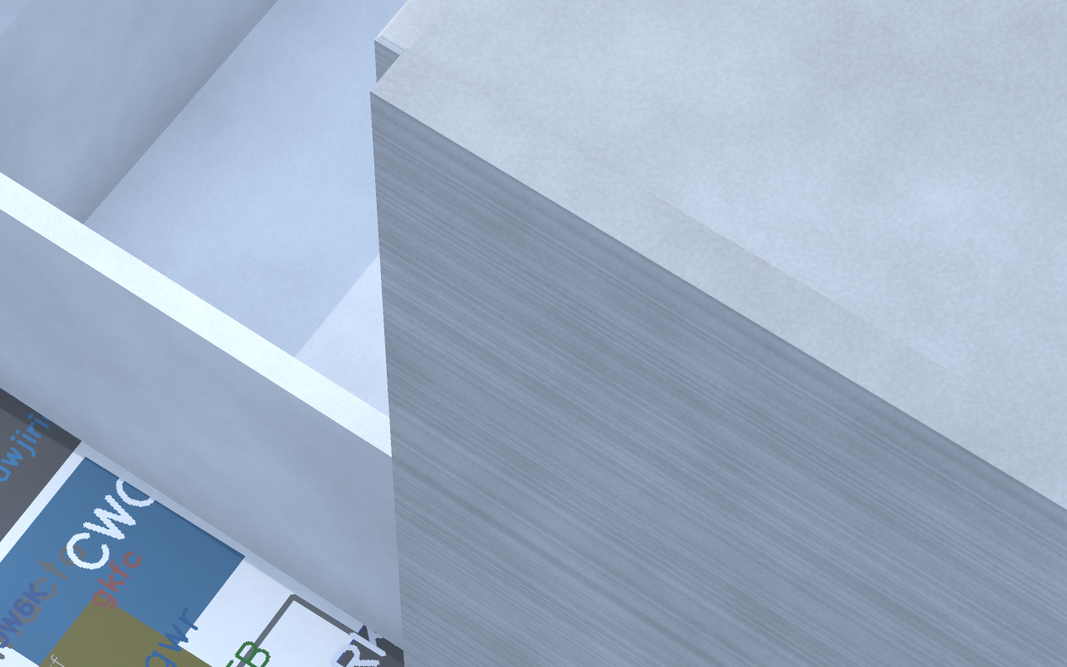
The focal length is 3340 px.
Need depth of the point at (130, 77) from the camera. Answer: It's roughly 903 mm from the lens.
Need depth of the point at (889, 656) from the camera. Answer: It's roughly 638 mm from the lens.
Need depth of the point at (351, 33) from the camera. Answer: It's roughly 958 mm from the lens.
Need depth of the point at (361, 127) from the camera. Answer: It's roughly 944 mm from the lens.
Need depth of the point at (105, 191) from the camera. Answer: It's roughly 929 mm from the lens.
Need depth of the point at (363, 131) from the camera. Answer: It's roughly 943 mm from the lens.
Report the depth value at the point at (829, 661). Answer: 658 mm, roughly.
